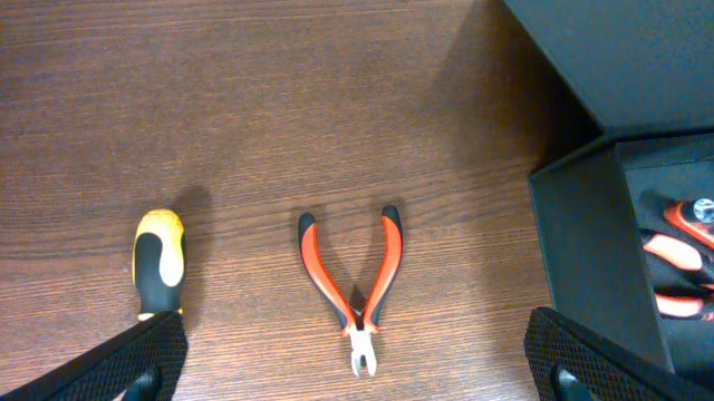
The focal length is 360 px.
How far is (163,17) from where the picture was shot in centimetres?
27.4

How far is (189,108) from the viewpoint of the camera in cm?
26.1

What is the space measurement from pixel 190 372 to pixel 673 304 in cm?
31.3

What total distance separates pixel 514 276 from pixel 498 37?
182 mm

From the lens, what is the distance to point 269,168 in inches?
10.04

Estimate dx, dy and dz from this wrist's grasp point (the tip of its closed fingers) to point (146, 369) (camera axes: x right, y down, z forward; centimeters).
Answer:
(-4.5, 0.3, -1.7)

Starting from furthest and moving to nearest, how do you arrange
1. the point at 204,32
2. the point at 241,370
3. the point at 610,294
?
the point at 204,32 > the point at 241,370 > the point at 610,294

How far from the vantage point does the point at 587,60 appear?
21.2cm

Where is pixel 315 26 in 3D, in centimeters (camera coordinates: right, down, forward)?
(-3.3, -13.4, 27.6)

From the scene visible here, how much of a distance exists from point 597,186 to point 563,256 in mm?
55

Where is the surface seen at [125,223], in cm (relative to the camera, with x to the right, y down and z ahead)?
(-15.9, 1.5, 24.5)

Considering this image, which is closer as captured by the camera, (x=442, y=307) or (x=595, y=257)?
(x=595, y=257)

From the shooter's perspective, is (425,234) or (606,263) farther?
(425,234)

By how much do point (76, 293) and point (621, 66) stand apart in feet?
1.208

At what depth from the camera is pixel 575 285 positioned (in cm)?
21.7

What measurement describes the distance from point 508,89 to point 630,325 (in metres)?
0.174

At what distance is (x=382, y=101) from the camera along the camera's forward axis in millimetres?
266

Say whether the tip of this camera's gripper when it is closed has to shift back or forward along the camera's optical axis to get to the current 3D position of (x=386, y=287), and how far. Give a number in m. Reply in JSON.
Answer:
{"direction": "forward", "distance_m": 0.137}

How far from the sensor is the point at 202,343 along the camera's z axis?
0.767ft

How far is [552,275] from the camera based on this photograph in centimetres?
24.0

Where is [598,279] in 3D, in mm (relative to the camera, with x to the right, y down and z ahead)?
(132, 43, 197)

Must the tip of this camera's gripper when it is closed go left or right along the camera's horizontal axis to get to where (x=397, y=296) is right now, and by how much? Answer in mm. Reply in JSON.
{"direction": "right", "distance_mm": 27}

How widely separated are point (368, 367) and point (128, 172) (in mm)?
210

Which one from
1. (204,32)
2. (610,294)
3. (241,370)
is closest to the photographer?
(610,294)

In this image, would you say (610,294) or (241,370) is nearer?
(610,294)

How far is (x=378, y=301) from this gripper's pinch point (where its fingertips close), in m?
0.139

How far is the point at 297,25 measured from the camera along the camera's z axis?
27.6cm
